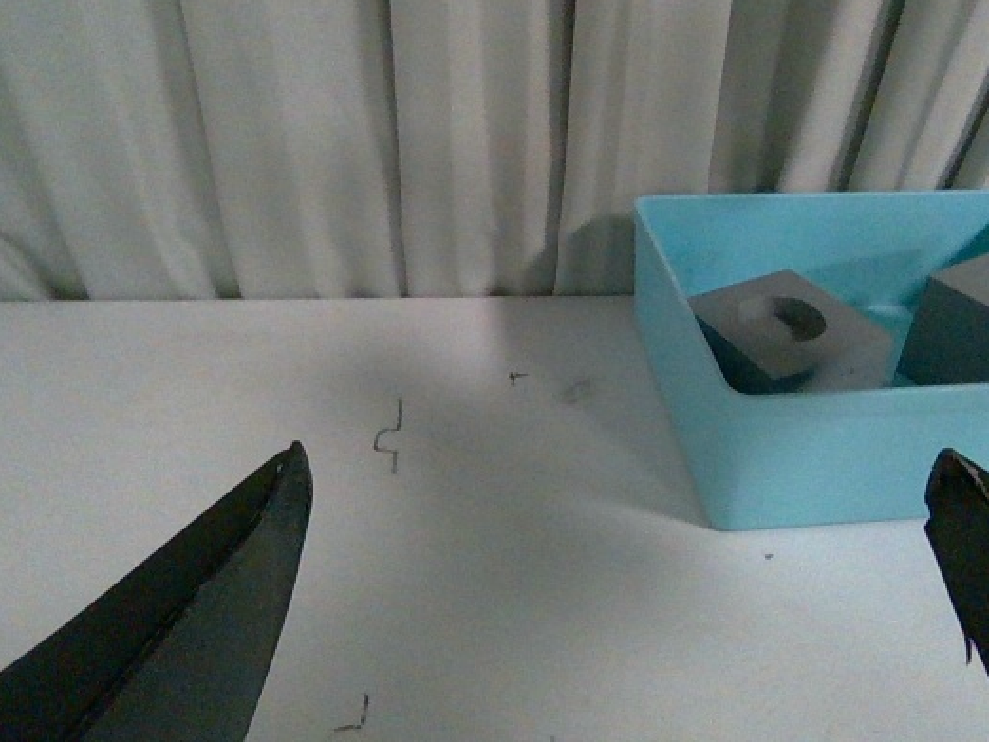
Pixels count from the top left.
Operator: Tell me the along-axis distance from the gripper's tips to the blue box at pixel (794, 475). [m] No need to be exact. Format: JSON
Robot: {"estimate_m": 0.21}
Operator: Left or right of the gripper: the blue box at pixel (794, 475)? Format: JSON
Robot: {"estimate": "right"}
